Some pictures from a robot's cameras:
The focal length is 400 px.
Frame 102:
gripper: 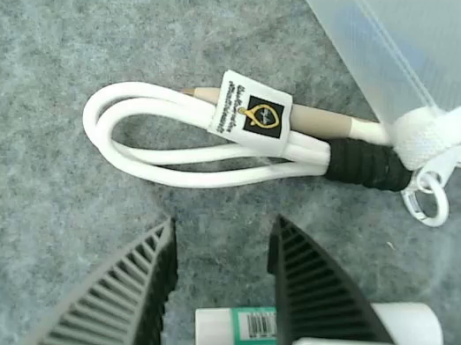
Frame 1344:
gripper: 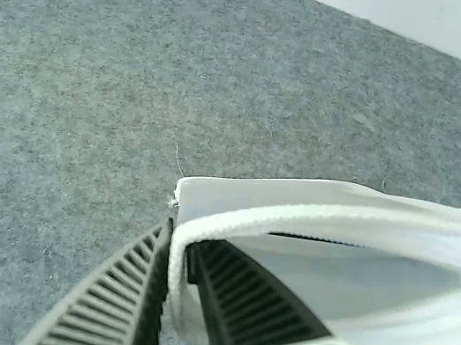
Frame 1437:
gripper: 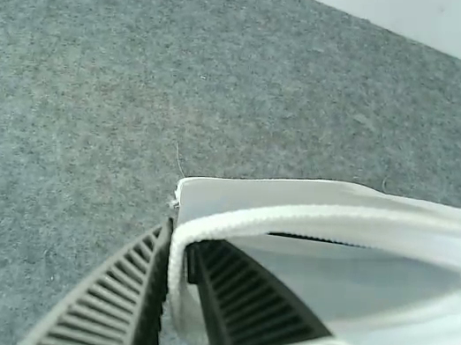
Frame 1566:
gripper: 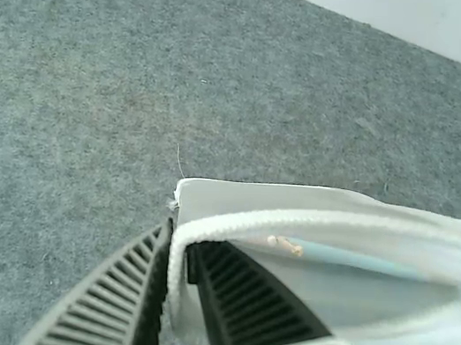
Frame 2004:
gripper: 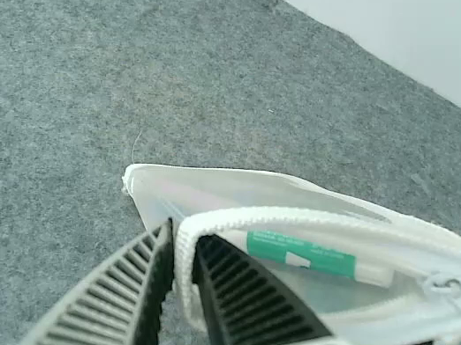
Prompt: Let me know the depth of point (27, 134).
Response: 297 millimeters

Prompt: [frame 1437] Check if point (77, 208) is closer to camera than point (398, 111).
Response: yep

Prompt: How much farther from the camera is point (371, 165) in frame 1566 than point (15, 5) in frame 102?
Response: 140 millimeters

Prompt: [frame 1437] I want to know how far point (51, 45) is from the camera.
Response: 331 millimeters

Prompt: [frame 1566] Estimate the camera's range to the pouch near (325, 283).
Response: 161 millimeters

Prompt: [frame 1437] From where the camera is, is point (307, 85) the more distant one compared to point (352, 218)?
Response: yep

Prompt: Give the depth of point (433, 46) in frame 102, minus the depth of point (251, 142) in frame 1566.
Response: -157 millimeters

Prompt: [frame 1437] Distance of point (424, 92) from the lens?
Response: 365 millimeters

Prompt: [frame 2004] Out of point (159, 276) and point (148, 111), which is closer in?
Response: point (159, 276)

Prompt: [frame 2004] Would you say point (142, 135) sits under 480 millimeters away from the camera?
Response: yep

